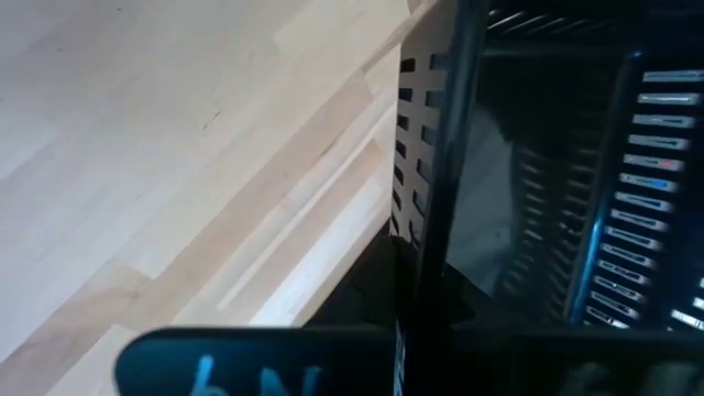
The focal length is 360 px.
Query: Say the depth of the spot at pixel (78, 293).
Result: about 0.285 m
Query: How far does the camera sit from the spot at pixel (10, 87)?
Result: about 0.217 m
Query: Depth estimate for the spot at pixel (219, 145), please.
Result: about 0.331 m
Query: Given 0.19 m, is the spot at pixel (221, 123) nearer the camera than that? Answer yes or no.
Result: no
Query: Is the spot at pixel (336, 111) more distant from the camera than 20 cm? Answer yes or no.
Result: yes
